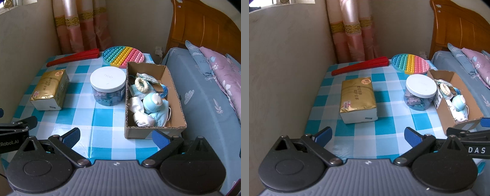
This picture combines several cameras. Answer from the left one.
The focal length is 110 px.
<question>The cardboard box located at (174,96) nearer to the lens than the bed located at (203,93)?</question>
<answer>Yep.</answer>
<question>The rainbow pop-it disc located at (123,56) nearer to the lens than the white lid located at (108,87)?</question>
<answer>Nope.</answer>
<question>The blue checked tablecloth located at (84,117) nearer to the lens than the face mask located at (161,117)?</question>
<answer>Nope.</answer>
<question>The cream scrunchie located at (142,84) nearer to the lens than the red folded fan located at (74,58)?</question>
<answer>Yep.</answer>
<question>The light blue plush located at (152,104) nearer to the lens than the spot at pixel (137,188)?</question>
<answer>Nope.</answer>
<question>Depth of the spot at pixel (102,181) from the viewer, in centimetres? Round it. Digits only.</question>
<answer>5</answer>
